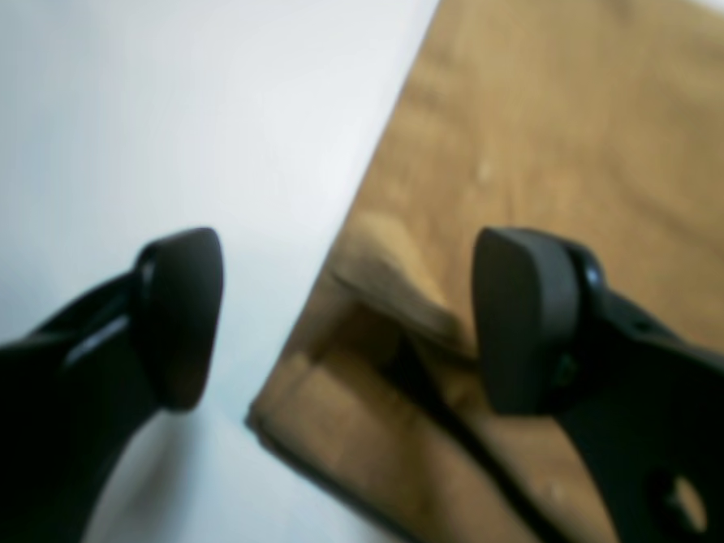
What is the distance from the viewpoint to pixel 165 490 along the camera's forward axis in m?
0.161

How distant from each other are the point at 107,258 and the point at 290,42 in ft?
0.458

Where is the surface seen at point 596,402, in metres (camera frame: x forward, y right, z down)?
(0.078, 0.041, 0.023)

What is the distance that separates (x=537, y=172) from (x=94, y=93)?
0.720 feet

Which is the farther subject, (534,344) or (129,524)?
(129,524)

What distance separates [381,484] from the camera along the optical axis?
0.515 ft

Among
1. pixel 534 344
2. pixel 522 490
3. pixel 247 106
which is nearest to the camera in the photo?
pixel 534 344

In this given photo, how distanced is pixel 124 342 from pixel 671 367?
85 mm

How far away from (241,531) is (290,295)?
0.090m

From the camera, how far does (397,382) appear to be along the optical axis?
0.173 m

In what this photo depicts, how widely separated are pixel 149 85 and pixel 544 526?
10.26 inches

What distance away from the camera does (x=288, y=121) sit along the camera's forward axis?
0.698 feet

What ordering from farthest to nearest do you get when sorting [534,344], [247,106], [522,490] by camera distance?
1. [247,106]
2. [522,490]
3. [534,344]

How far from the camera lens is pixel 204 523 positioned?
0.158 m

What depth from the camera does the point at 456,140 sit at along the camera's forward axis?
0.206 meters

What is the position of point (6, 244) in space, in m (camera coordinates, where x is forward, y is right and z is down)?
(0.194, -0.160, -0.012)

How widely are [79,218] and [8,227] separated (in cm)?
3.3

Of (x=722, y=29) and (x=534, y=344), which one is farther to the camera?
(x=722, y=29)

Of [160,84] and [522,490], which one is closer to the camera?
[522,490]

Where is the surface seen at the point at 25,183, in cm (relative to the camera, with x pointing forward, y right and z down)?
(20.5, -15.9, -4.2)

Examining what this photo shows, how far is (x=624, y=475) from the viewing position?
71 mm

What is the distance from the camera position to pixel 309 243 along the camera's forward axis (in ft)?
0.630

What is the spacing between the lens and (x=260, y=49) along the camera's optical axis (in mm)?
228
